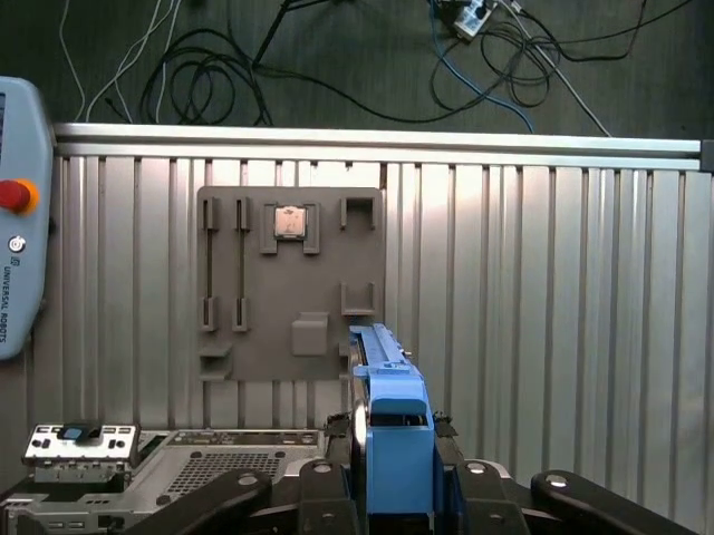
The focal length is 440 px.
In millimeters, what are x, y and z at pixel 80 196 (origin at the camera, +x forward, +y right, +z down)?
(490, -309, -86)

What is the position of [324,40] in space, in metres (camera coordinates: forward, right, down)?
(1.314, -0.098, -0.697)

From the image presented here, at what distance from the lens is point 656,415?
524 mm

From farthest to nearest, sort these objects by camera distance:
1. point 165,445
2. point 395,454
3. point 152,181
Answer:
point 152,181 → point 165,445 → point 395,454

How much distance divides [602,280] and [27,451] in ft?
1.978

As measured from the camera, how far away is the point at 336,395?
0.507 m

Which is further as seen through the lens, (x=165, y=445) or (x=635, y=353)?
(x=635, y=353)

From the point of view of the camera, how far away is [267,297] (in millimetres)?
494

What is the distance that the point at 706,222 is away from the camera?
1.713 ft

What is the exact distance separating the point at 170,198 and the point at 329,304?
8.51 inches

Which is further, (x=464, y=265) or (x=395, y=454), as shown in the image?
(x=464, y=265)

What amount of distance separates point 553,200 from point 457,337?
0.643 ft

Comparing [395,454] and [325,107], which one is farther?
[325,107]

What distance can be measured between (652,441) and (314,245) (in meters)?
0.466

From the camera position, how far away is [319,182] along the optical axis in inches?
19.79

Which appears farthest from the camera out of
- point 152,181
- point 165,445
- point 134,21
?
point 134,21

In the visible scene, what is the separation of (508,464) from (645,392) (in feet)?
0.611

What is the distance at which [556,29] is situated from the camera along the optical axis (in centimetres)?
134.0

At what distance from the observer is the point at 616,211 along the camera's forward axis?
518 millimetres

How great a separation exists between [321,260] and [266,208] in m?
0.083

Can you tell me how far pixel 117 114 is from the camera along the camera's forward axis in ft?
4.294

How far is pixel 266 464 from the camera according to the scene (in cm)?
41.2

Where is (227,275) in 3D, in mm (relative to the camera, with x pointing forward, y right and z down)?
(490, -144, 3)
